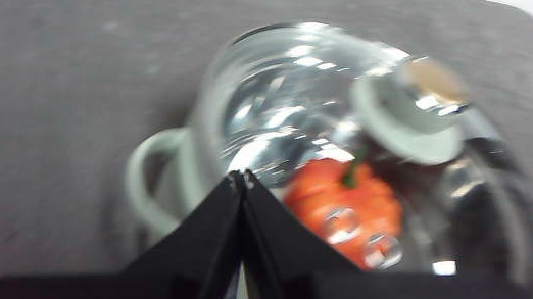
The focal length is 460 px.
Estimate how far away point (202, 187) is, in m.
0.245
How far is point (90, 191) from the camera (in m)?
0.368
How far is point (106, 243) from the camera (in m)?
0.340
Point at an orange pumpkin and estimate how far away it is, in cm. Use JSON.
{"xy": [344, 203], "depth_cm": 29.9}
